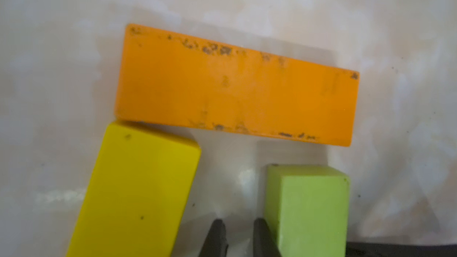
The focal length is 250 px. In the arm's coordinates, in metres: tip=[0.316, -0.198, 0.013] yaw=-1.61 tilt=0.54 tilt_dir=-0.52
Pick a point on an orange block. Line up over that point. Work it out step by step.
Orange block: pixel (193, 82)
Spot straight below the gripper: (238, 228)
Error right in the picture ~ -0.019 m
Error up in the picture ~ 0.054 m
Picture right, in the arm's axes = (cos(yaw), sin(yaw)) = (cos(-1.61), sin(-1.61)) = (-0.039, -0.999)
Picture up, in the arm's axes = (-sin(yaw), cos(yaw)) = (0.999, -0.039)
Move = error right * picture right + error up * picture up = -0.019 * (-0.039, -0.999) + 0.054 * (0.999, -0.039) = (0.055, 0.017) m
New position = tip + move = (0.316, -0.198) + (0.055, 0.017) = (0.371, -0.181) m
Length of the move = sqrt(0.055**2 + 0.017**2) = 0.058 m
Lined up to begin with (within 0.02 m)? 0.058 >= 0.02, so no
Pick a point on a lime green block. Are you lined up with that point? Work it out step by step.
Lime green block: pixel (306, 215)
Spot straight below the gripper: (238, 228)
Error right in the picture ~ 0.020 m
Error up in the picture ~ 0.010 m
Picture right, in the arm's axes = (cos(yaw), sin(yaw)) = (cos(-1.61), sin(-1.61)) = (-0.039, -0.999)
Picture up, in the arm's axes = (-sin(yaw), cos(yaw)) = (0.999, -0.039)
Move = error right * picture right + error up * picture up = 0.020 * (-0.039, -0.999) + 0.010 * (0.999, -0.039) = (0.009, -0.020) m
New position = tip + move = (0.316, -0.198) + (0.009, -0.020) = (0.325, -0.218) m
Length of the move = sqrt(0.009**2 + (-0.020)**2) = 0.022 m
Lined up (within 0.02 m)? 0.022 >= 0.02, so no
